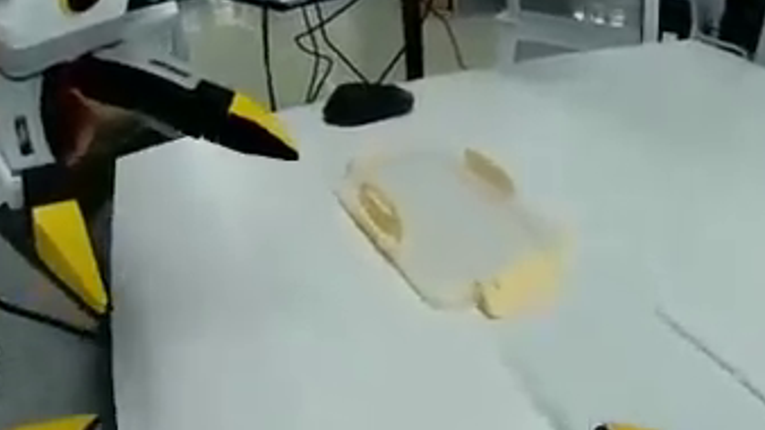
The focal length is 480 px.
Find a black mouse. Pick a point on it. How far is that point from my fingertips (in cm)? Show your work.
Where the fingertips would meet: at (380, 390), depth ≈ 12.8 cm
Black mouse: at (360, 102), depth ≈ 51.1 cm
Forward = object depth - fingertip depth = 51.1 - 12.8 = 38.3 cm
Right of the fingertips ≈ 1.0 cm
Down from the fingertips ≈ -15.7 cm
Distance = sqrt(forward^2 + right^2 + down^2) = sqrt(38.3^2 + 1.0^2 + (-15.7)^2) = 41.4 cm
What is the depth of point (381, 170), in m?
0.42
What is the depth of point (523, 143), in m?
0.45
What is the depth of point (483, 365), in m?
0.23
